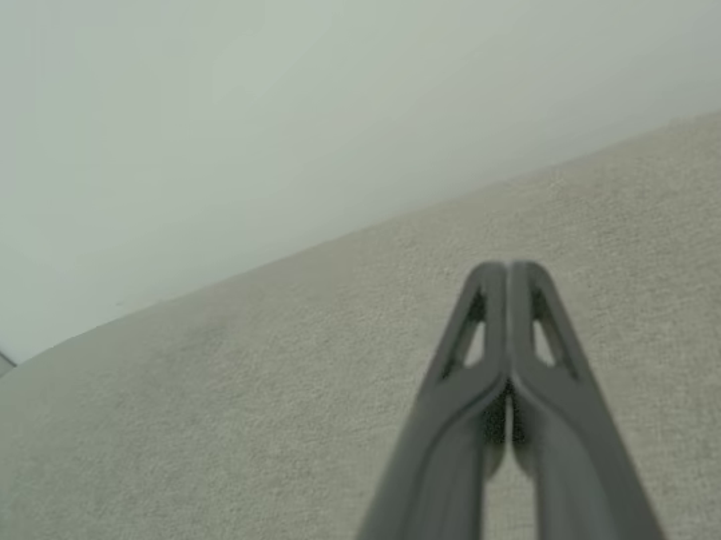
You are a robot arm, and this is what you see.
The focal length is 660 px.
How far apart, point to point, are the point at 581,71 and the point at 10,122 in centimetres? 65.6 cm
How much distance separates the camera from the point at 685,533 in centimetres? 21.1 cm
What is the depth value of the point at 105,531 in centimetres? 40.7 cm
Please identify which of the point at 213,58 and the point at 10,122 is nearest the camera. the point at 213,58
